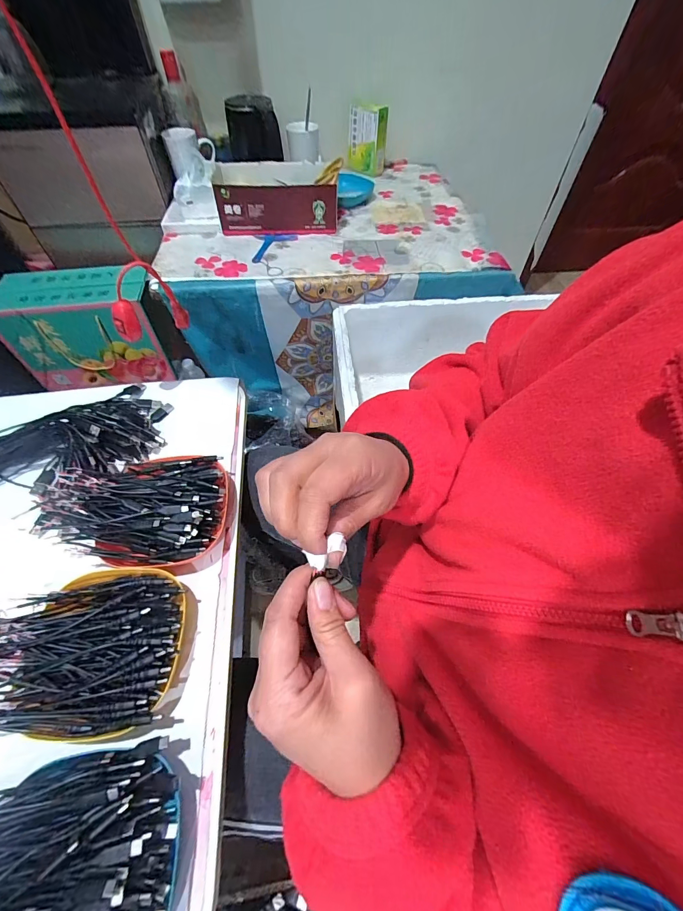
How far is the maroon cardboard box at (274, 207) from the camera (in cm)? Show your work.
Opposite edges: (217, 209), (337, 209)
True span ≈ 25.6 cm
Span in the image = 337 - 217 = 120 px
Focal length ≈ 360 px
Distance = focal length · true span / span in the image = 360 · 25.6 / 120 = 76.8 cm
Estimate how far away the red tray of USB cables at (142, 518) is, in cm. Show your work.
Opposite edges: (34, 503), (228, 503)
True span ≈ 22.2 cm
Span in the image = 228 - 34 = 194 px
Distance = focal length · true span / span in the image = 360 · 22.2 / 194 = 41.2 cm
